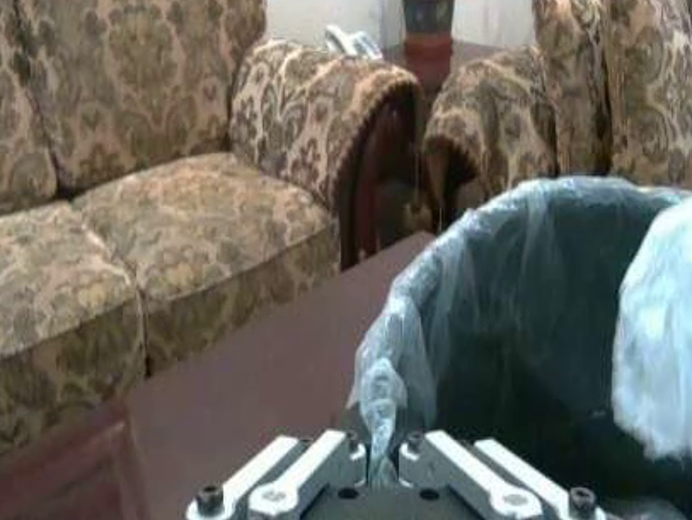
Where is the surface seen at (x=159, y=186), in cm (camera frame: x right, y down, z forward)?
(-53.3, -15.9, 157.9)

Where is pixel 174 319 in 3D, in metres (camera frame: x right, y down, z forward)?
(-0.374, 0.096, 1.215)

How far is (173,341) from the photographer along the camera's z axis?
1.224 meters

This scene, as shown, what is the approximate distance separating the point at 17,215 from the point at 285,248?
2.439ft

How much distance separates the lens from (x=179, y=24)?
1.713 m

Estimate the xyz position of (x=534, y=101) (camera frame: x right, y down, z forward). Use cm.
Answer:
(48.9, -31.0, 142.9)

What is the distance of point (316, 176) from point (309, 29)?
109.0 centimetres

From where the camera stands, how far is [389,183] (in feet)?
5.372

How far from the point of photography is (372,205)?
1566mm

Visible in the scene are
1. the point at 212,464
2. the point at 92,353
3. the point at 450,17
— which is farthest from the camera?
the point at 450,17

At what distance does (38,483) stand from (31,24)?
1.169 meters

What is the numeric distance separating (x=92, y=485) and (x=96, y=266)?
602mm

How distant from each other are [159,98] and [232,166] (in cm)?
27.6

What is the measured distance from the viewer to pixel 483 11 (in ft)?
9.916

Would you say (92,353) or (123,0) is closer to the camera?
(92,353)

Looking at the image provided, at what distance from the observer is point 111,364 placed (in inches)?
45.31

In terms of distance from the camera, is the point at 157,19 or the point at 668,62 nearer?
the point at 668,62

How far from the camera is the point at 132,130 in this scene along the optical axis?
166.6 cm

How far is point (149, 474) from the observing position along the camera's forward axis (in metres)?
0.706

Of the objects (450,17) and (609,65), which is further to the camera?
(450,17)

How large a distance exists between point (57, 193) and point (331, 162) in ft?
2.650

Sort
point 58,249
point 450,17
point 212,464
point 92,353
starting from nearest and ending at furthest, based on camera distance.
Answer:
point 212,464 → point 92,353 → point 58,249 → point 450,17

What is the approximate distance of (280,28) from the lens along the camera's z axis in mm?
2322
